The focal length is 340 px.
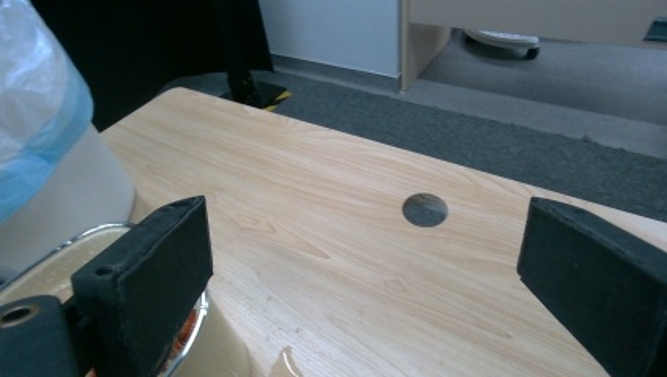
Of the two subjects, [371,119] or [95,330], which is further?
[371,119]

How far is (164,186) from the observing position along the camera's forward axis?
466mm

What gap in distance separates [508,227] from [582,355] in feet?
0.413

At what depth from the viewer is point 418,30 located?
1511 mm

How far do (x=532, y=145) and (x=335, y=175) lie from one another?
1.110 meters

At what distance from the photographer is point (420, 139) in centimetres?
136.6

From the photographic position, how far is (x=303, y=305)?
32.3 cm

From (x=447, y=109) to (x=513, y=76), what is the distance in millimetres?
406

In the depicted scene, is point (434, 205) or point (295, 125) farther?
point (295, 125)

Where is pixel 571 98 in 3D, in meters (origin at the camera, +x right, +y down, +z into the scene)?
(0.996, -0.376, 1.420)

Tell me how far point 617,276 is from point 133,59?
1818 millimetres

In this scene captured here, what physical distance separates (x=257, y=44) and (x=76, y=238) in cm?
150.1

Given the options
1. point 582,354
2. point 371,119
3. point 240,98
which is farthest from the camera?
point 240,98

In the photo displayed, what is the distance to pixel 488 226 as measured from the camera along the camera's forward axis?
0.357 metres

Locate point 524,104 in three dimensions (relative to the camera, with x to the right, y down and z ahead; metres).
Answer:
(0.803, -0.352, 1.433)

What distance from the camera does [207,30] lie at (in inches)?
62.72

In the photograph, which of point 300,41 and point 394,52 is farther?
point 300,41

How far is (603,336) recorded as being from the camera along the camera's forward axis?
0.069 meters

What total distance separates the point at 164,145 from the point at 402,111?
1166 millimetres

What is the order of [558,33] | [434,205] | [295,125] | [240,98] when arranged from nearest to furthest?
[434,205]
[295,125]
[558,33]
[240,98]

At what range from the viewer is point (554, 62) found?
162.7cm

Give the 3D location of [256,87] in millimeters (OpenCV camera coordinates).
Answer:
(-413, -540, 1829)

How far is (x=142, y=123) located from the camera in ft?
1.932
